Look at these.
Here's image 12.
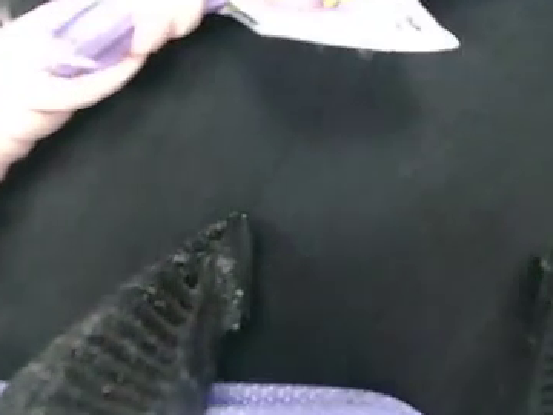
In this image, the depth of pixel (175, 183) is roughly 4.9 in.
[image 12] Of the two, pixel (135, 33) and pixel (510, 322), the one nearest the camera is pixel (135, 33).
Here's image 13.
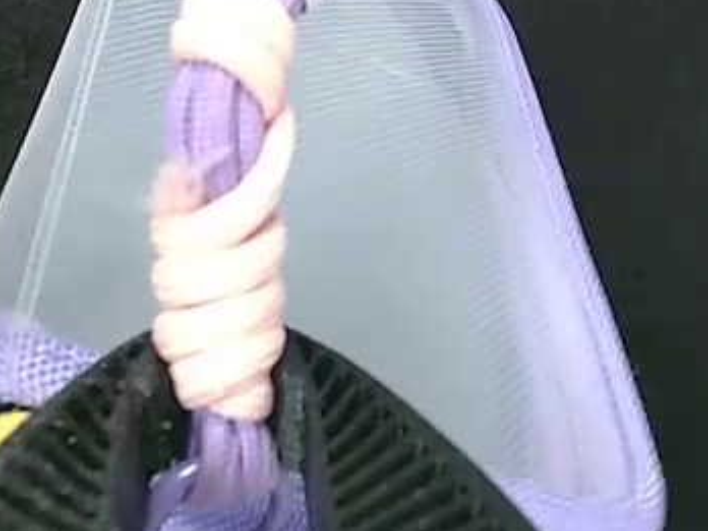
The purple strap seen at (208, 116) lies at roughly 4.2 in from the camera.
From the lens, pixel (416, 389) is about 9.8 in away.
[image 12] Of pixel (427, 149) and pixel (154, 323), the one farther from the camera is pixel (427, 149).
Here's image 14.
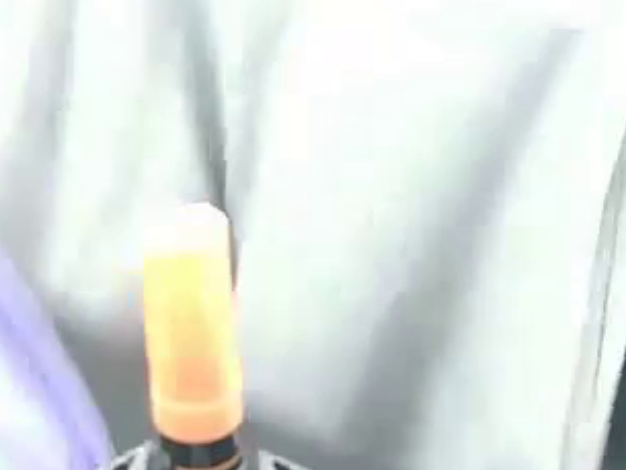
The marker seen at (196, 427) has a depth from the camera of 4.5 in.
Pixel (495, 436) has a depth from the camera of 22.5 in.
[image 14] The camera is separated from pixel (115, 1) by 23.4 in.
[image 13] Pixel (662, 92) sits 12.2 in from the camera.
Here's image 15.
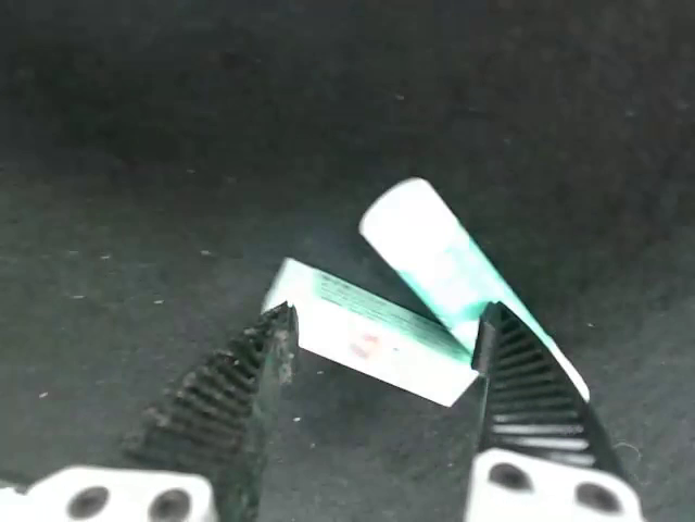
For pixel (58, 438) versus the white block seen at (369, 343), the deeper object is pixel (58, 438).
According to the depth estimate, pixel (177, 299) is 5.7 in from the camera.
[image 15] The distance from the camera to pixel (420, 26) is 4.4 in.
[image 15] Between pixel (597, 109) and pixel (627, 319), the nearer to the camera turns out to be pixel (597, 109).
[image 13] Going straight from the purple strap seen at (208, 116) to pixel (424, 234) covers 6.0 in.
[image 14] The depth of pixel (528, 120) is 22.8 in.
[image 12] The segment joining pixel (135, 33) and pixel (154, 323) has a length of 1.7 in.
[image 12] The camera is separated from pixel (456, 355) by 5.4 in.
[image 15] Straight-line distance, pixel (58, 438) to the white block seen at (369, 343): 4.6 in.
